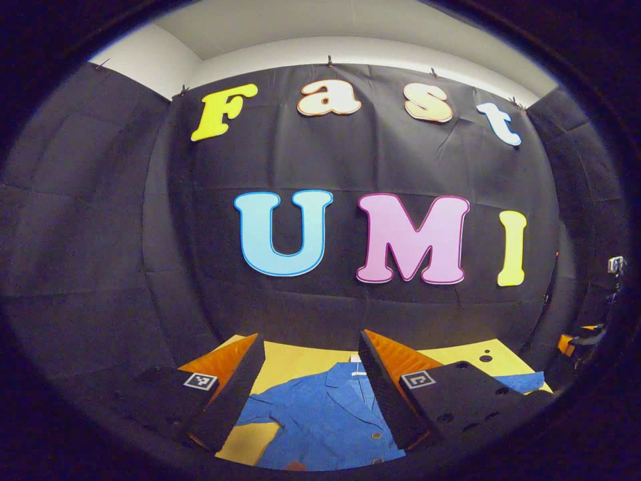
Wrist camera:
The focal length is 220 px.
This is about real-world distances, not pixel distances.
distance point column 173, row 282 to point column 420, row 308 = 97.9 centimetres
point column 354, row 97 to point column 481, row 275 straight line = 87.1 centimetres
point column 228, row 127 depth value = 70.9 centimetres
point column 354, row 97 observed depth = 64.4 centimetres
